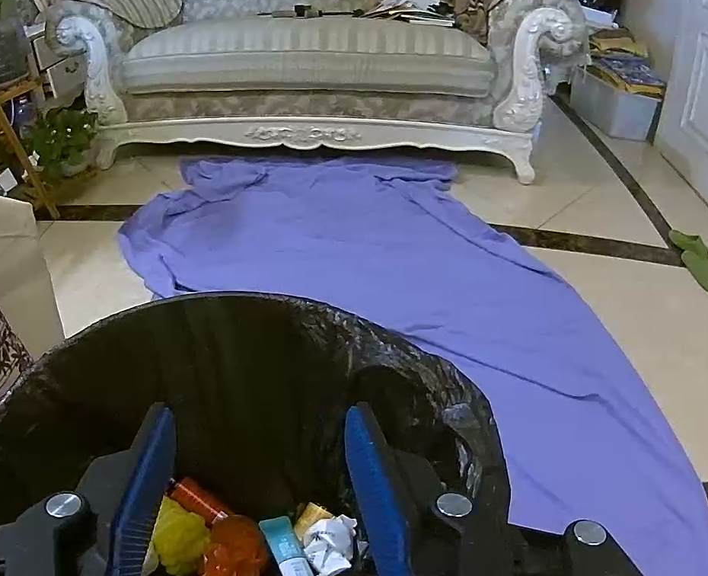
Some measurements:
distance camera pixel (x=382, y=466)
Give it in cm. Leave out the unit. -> 9.2
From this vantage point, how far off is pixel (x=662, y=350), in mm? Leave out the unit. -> 1027
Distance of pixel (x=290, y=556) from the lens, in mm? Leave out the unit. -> 277
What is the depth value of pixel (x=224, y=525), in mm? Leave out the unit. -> 303
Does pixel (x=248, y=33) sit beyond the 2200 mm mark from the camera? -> No
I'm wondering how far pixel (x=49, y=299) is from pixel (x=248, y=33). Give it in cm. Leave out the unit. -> 123.5
